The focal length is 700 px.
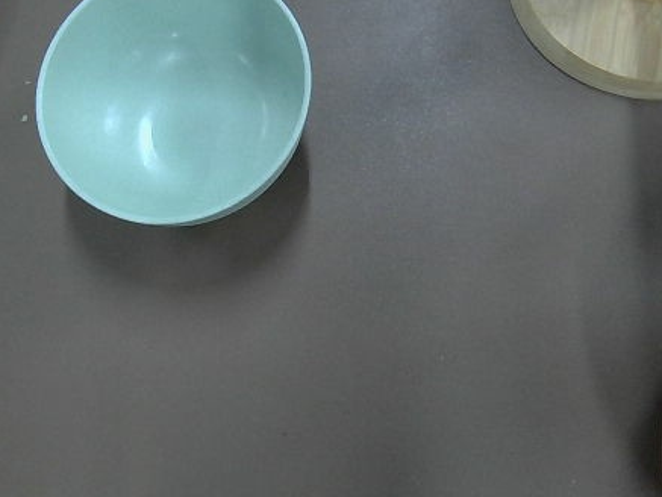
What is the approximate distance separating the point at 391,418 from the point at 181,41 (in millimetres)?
227

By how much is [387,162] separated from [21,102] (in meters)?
0.21

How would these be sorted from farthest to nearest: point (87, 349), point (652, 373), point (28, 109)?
point (28, 109) → point (87, 349) → point (652, 373)

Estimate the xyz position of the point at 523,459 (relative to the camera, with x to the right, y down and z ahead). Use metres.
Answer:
(0.092, 0.102, 0.339)

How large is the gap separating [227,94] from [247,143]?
1.19 inches

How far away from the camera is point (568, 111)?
0.37 meters

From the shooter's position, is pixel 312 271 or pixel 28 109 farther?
pixel 28 109

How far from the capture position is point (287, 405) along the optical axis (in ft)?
1.16

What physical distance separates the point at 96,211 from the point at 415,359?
0.19 m

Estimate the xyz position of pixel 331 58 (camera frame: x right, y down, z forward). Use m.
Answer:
(0.000, -0.105, 0.390)

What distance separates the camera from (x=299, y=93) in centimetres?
33.5

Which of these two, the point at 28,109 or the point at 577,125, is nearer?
the point at 577,125

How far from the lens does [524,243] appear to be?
360 mm

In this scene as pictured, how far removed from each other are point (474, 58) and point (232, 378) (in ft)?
0.70

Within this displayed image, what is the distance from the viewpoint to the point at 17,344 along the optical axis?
370 millimetres

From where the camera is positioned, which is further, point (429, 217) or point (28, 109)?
point (28, 109)

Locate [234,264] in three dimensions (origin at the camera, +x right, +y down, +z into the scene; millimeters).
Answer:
(-52, 8, 370)

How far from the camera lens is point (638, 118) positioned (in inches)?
14.52

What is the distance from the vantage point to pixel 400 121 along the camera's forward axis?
0.38 m

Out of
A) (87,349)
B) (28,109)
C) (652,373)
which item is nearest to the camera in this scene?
(652,373)

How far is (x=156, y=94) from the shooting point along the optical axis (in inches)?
14.94

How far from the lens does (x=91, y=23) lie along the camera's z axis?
1.150 feet

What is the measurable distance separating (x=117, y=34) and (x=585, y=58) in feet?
0.79
